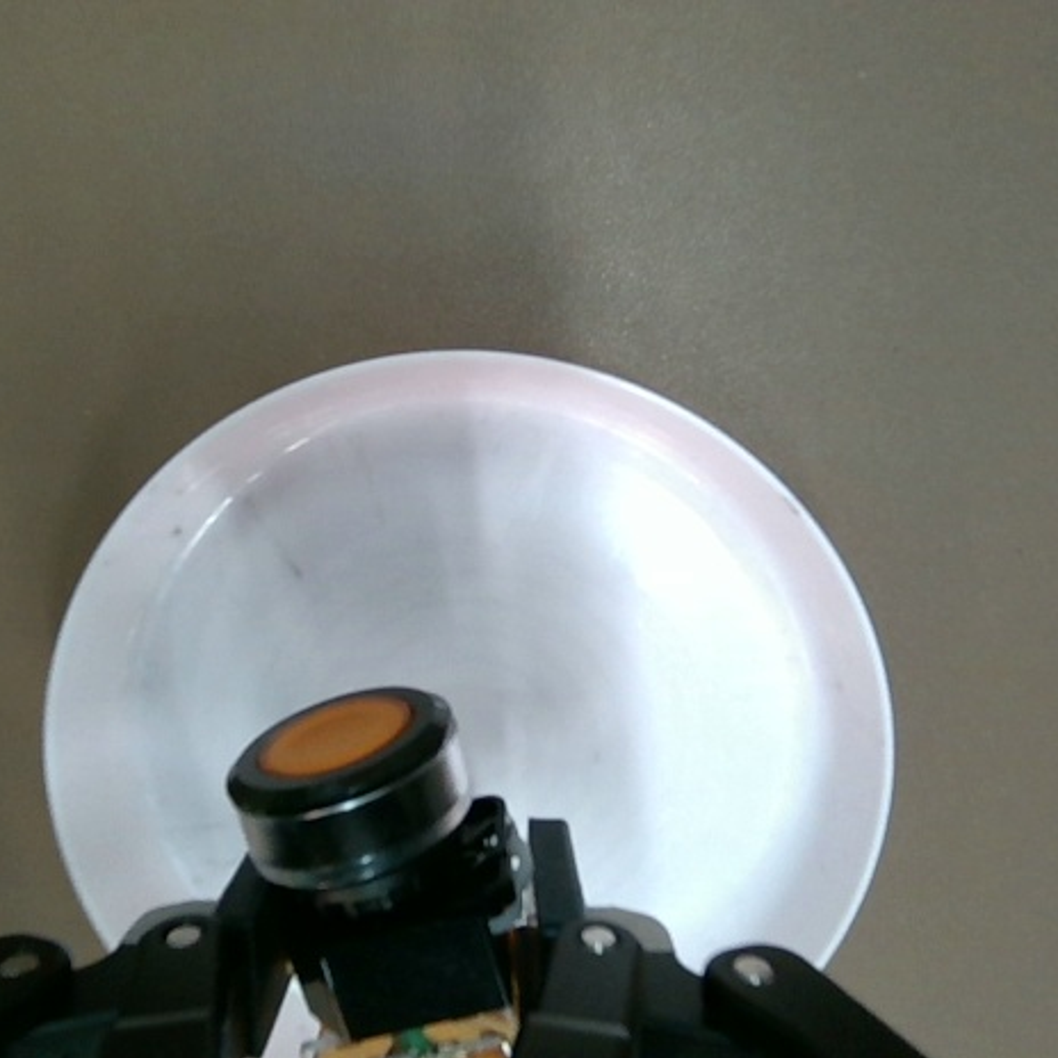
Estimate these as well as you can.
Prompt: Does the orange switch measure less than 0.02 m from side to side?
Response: No

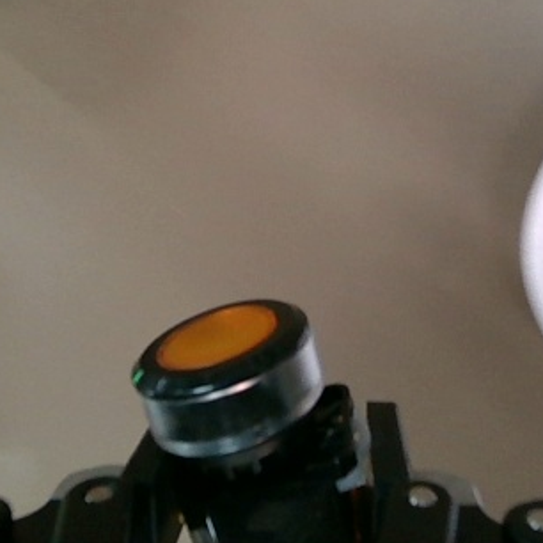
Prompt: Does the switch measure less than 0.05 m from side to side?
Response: Yes

